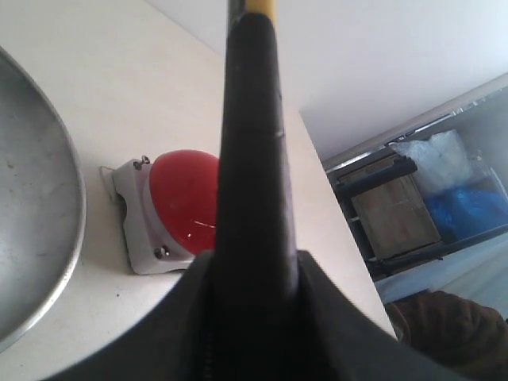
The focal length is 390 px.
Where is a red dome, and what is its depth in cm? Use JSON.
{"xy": [184, 175], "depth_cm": 28.1}
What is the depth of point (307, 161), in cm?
83.8
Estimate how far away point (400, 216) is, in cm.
363.1
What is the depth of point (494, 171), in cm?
369.7
